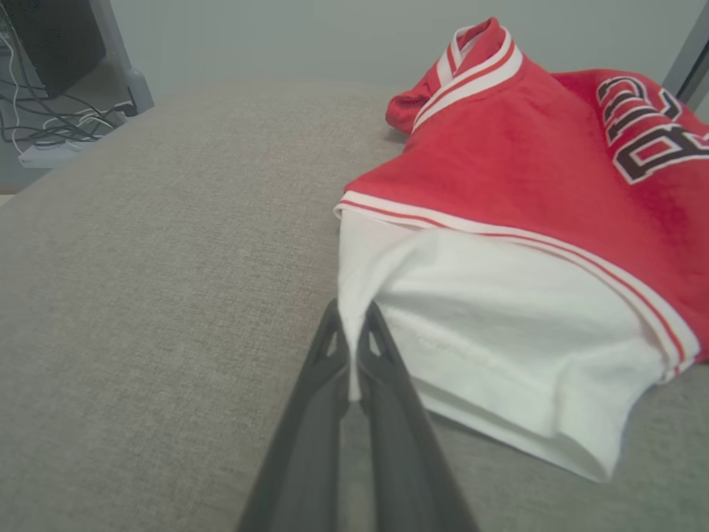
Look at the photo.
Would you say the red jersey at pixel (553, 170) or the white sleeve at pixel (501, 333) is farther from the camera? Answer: The red jersey
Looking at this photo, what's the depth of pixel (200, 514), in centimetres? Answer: 10.8 centimetres
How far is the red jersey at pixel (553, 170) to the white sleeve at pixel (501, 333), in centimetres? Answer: 9.7 centimetres
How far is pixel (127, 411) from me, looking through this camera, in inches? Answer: 5.0 inches
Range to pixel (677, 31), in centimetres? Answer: 48.9 centimetres
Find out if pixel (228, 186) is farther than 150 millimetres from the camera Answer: Yes
